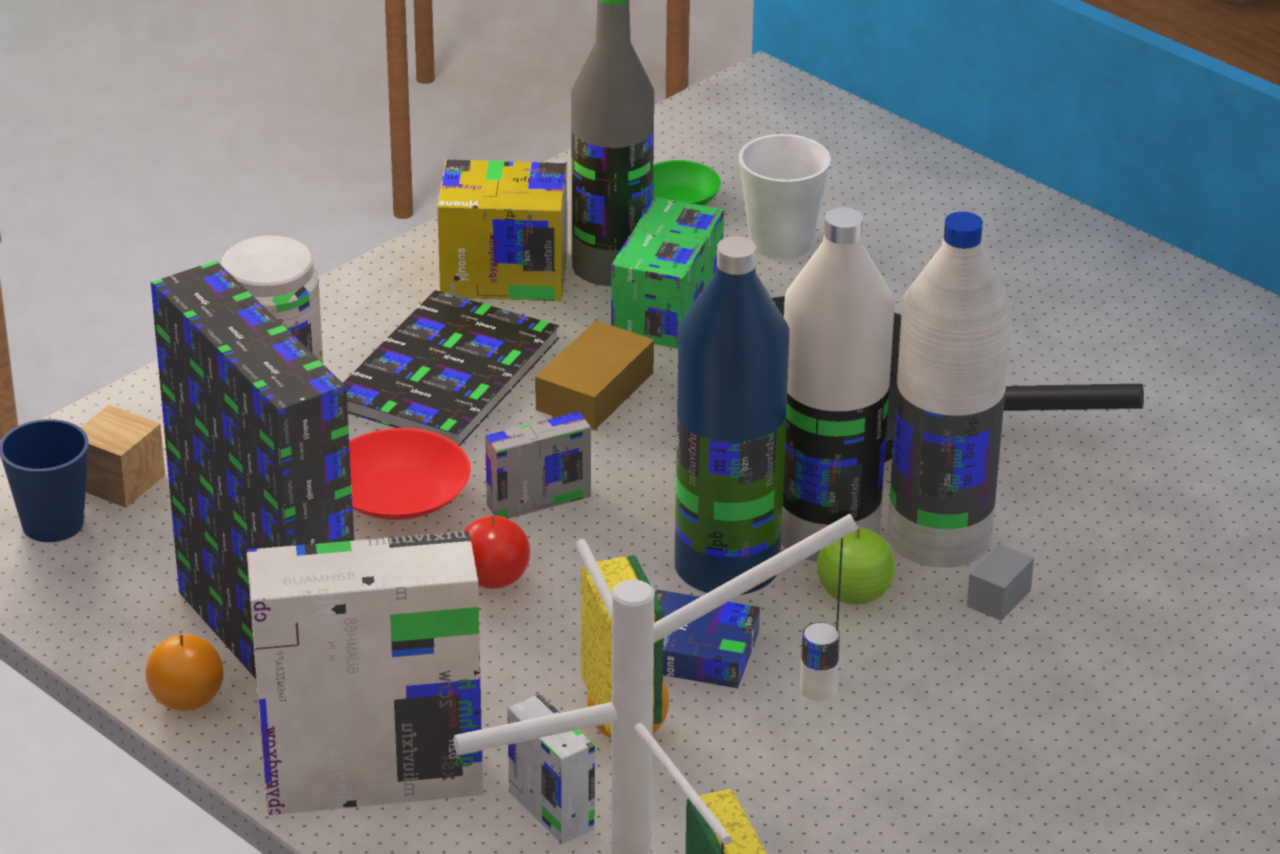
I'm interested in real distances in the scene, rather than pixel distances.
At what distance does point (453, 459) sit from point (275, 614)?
474 mm

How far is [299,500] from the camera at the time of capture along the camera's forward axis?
97.29 inches

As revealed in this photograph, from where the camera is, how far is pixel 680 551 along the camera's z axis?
2.736 metres

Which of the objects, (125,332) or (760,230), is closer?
(760,230)

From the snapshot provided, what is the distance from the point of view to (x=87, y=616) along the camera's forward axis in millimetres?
2703

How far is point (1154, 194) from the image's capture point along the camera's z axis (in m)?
3.161

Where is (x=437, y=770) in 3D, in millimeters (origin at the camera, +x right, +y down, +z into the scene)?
(-153, 259, 2510)

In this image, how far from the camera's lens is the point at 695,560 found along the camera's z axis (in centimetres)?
272.3

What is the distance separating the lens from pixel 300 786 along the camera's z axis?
8.199 feet

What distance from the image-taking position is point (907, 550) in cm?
276.9

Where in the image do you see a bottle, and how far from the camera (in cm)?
[949,403], 266.8 cm

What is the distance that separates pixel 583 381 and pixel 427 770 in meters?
0.518

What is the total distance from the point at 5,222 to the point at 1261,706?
8.227 feet

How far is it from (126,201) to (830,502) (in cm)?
219.6

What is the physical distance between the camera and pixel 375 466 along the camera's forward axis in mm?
2862

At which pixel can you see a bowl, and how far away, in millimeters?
(685, 181), 3246 millimeters

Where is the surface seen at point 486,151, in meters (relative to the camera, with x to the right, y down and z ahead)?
(-0.222, -0.399, 4.826)

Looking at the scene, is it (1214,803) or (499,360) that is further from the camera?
(499,360)

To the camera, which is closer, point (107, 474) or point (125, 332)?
point (107, 474)
